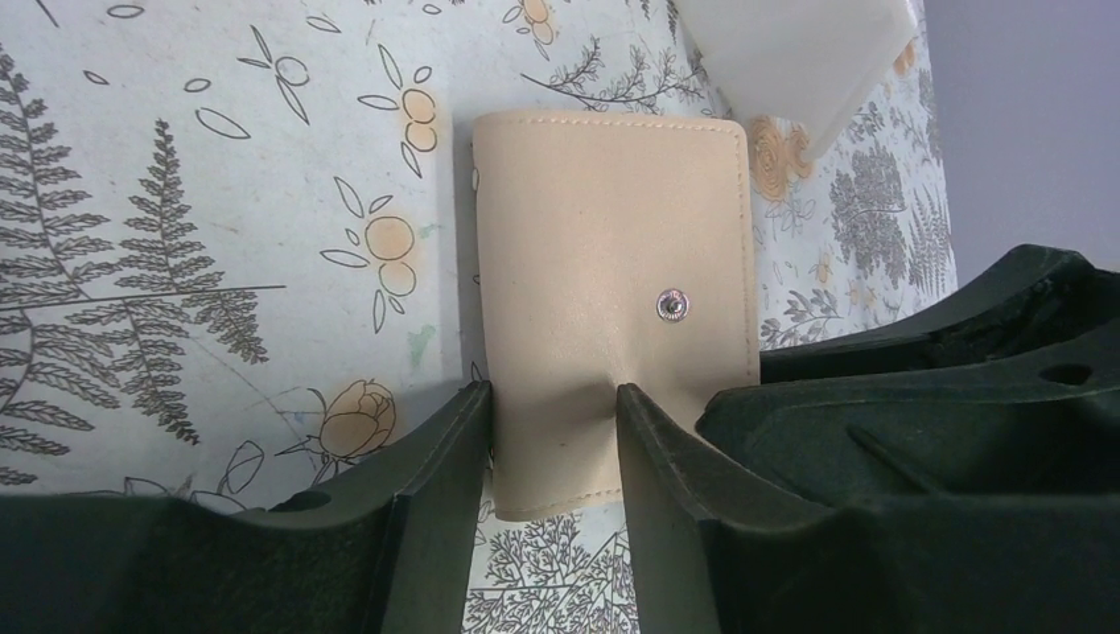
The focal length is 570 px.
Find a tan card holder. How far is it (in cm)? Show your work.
Location: (616, 197)
Edge pixels: (484, 318), (754, 301)
Apparent size = √((754 − 484)² + (318 − 301)²) = 271 px
Actual size ≈ 7.7 cm
Depth = focal length × actual size ÷ apparent size = 570 × 7.7 ÷ 271 = 16.2 cm
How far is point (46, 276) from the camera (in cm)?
9.4
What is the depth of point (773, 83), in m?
0.24
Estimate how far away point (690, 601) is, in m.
0.07
